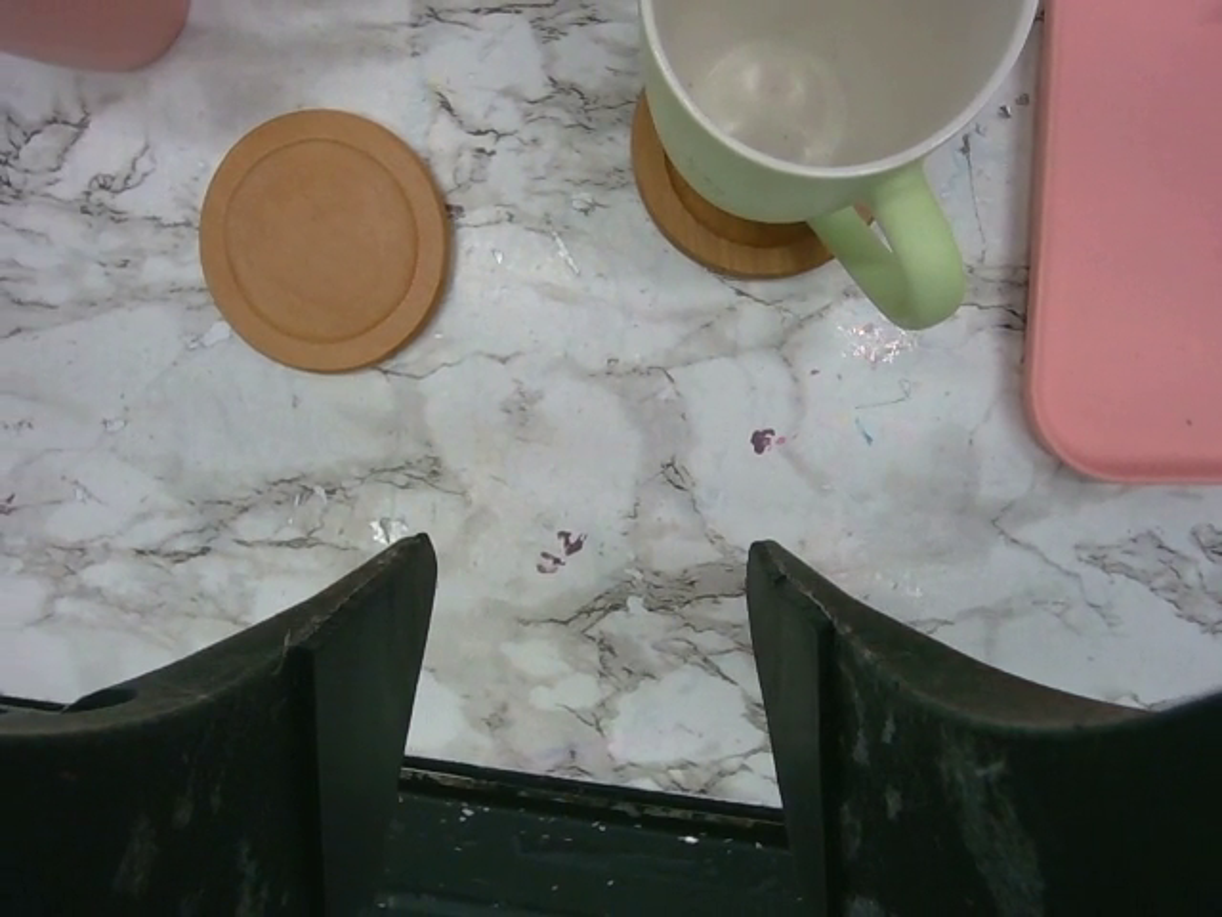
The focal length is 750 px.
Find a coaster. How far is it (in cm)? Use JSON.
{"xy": [325, 224], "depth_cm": 26.1}
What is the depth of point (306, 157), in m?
0.258
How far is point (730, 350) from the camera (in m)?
0.265
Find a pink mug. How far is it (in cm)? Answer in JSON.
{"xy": [69, 33], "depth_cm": 22.5}
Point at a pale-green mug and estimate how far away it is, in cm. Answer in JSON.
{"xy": [799, 109], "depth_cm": 25.3}
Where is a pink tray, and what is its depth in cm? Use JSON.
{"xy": [1127, 247], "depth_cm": 25.2}
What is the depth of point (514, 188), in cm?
26.2
